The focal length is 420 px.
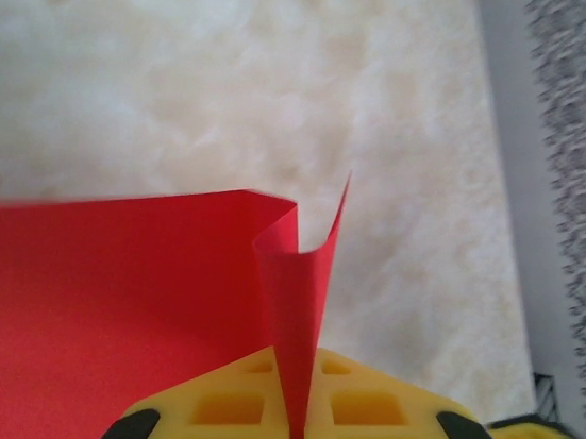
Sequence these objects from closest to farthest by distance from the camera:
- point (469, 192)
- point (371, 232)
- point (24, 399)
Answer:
point (24, 399), point (371, 232), point (469, 192)

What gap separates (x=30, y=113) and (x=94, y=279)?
67mm

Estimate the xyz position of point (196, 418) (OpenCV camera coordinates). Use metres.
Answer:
(-0.015, 0.031, 0.066)

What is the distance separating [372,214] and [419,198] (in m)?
0.08

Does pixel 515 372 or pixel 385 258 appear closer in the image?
pixel 385 258

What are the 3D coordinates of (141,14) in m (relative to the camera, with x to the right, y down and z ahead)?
(-0.069, -0.094, 0.189)

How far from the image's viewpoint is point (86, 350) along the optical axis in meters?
0.16

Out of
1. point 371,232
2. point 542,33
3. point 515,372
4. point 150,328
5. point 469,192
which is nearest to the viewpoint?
point 150,328

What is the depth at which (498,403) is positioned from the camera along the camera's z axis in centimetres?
45.9

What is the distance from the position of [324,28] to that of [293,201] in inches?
5.06

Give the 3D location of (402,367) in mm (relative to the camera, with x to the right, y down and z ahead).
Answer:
(85, 115, 325)

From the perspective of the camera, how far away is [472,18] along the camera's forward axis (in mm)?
500

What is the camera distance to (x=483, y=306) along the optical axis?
0.45 metres

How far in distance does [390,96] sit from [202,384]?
315mm

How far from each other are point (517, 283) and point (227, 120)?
47.4cm

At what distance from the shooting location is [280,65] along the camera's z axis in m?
0.25

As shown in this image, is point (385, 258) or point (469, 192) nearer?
point (385, 258)

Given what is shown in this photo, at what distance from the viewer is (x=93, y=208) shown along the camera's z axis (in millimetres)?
168

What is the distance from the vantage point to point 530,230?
23.38 inches

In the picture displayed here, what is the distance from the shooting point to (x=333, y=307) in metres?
0.27

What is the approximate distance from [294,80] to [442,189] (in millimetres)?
209

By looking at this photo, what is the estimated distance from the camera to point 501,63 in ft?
1.90

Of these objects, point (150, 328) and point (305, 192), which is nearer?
point (150, 328)
